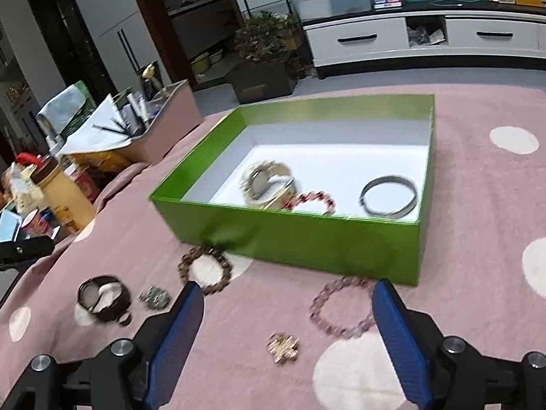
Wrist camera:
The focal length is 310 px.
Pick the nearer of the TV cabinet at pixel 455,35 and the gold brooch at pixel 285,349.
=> The gold brooch.
